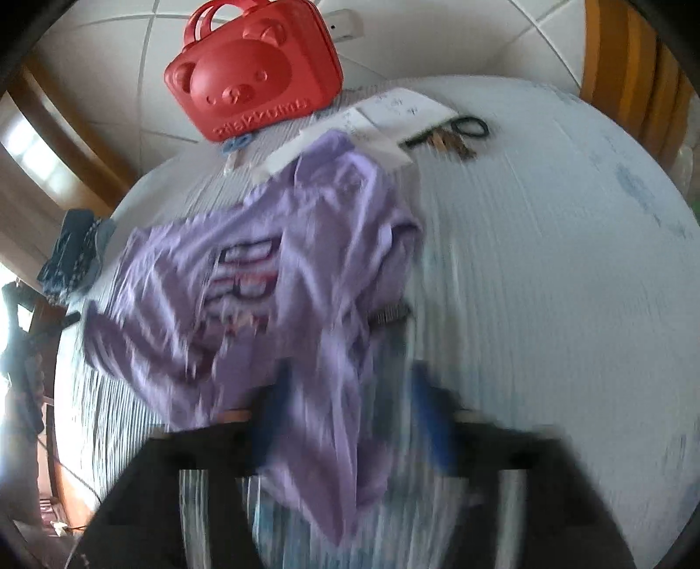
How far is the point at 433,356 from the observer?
0.628 ft

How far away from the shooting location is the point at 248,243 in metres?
0.29

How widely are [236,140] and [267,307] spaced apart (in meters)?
0.41

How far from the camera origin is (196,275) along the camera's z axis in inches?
11.65

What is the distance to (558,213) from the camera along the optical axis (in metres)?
0.21

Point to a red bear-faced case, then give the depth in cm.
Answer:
(253, 74), 29.7 cm

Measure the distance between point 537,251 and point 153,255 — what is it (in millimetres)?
512

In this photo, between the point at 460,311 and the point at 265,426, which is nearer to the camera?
the point at 265,426

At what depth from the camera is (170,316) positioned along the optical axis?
0.28 metres

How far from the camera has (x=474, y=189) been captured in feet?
0.81

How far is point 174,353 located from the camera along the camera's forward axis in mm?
255

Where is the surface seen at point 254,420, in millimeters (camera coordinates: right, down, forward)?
(-31, 41, 79)

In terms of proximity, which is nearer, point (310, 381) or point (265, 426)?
point (265, 426)

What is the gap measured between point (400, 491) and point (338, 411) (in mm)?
78

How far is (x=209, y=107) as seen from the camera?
34.3 cm

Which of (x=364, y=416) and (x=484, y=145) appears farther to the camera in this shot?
(x=484, y=145)

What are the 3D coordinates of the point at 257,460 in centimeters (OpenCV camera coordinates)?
(-3.1, 5.4, 7.4)

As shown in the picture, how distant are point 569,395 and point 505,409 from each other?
0.190 ft
